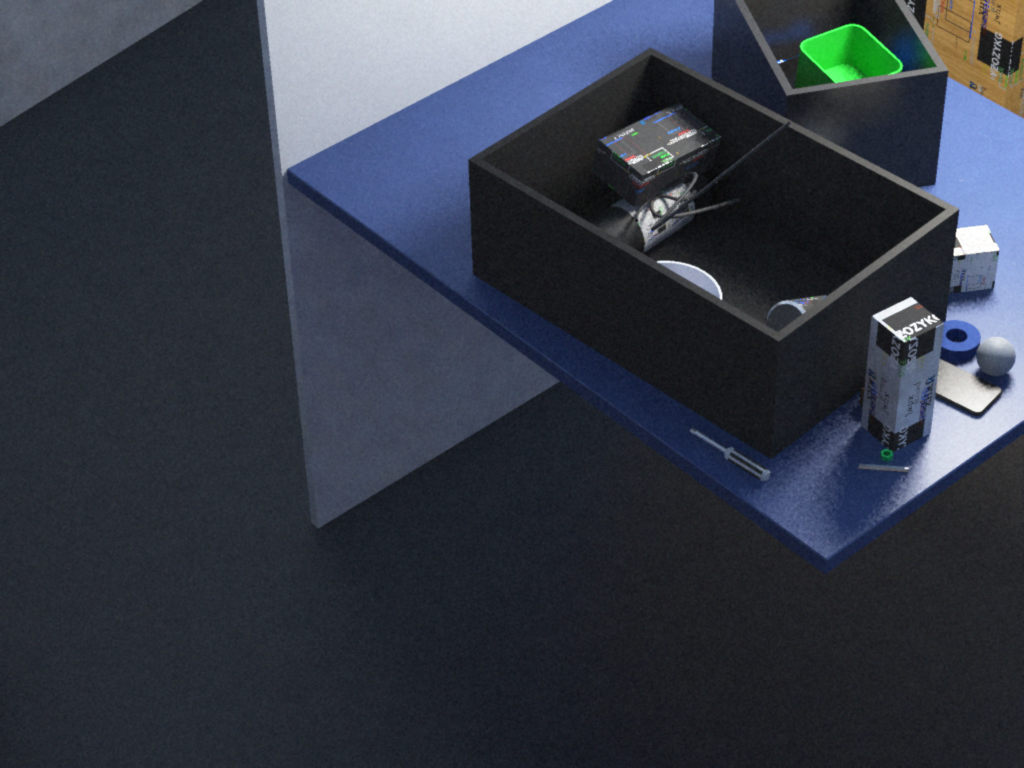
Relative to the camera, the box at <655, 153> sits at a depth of 381 centimetres.
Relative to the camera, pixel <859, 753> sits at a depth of 419 centimetres.
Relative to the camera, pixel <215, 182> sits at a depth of 541 centimetres.
